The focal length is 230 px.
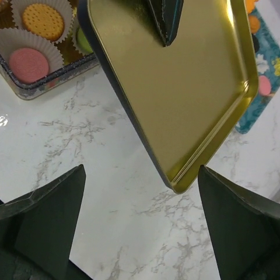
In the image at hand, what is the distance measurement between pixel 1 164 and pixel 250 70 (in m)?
0.308

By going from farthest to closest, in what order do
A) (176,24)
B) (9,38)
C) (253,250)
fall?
(9,38) → (176,24) → (253,250)

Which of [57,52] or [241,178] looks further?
[241,178]

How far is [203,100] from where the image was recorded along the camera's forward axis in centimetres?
22.5

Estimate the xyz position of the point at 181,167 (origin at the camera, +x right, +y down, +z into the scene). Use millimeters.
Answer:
(40, 26, 218)

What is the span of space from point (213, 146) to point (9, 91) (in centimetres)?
24.9

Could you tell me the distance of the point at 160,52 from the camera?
6.84 inches

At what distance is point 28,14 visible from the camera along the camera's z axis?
283 millimetres

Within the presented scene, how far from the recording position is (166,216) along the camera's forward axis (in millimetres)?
350

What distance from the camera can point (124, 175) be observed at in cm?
32.9

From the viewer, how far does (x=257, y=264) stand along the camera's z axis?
2.84 inches

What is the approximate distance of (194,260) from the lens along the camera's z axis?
0.362 meters

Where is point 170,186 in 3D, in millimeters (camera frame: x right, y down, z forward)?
(26, 40, 196)

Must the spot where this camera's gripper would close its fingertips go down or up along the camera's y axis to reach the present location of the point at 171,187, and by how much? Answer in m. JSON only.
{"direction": "down", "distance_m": 0.020}

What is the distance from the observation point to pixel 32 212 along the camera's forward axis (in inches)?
3.21

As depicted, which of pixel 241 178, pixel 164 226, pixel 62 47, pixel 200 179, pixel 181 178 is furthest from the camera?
pixel 241 178

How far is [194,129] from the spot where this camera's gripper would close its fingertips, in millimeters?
97

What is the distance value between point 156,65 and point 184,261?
0.311 metres

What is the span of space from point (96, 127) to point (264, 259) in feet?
0.908

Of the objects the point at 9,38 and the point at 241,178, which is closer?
the point at 9,38

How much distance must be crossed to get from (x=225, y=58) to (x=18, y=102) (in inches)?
9.75

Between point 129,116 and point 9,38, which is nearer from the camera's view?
point 129,116

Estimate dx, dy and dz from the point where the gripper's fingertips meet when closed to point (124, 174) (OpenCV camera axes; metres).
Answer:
(-0.022, 0.029, 0.180)

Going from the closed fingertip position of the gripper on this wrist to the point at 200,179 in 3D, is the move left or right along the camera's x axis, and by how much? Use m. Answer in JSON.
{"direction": "right", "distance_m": 0.039}

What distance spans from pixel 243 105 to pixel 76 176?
0.212m

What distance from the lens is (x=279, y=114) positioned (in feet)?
1.680

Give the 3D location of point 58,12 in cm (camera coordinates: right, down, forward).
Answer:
(-10.9, -17.1, 30.4)
